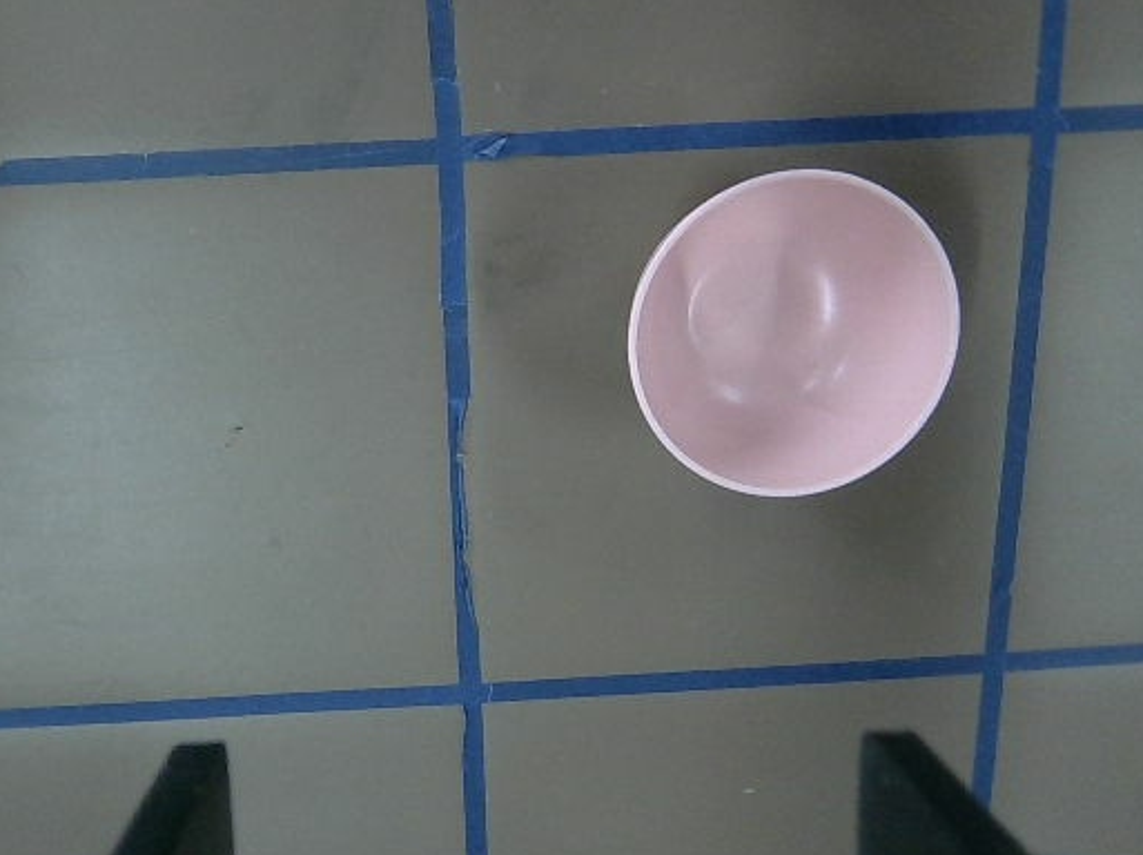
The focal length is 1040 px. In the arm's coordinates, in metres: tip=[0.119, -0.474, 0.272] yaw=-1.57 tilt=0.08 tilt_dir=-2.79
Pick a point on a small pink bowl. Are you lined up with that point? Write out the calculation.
Small pink bowl: at (794, 332)
Going straight down, the gripper lands at: (475, 409)
Gap right in the picture ≈ 0.130 m
Gap up in the picture ≈ 0.028 m
Picture right, in the arm's axes = (cos(yaw), sin(yaw)) = (cos(-1.57), sin(-1.57)) = (0.001, -1.000)
Picture up, in the arm's axes = (-sin(yaw), cos(yaw)) = (1.000, 0.001)
Move = gap right × picture right + gap up × picture up = 0.130 × (0.001, -1.000) + 0.028 × (1.000, 0.001) = (0.028, -0.130) m
New position = tip + move = (0.119, -0.474) + (0.028, -0.130) = (0.147, -0.604) m
Distance to move = √(0.028² + (-0.130)²) = 0.133 m
Lined up (within 0.02 m)? 0.133 ≥ 0.02, so no
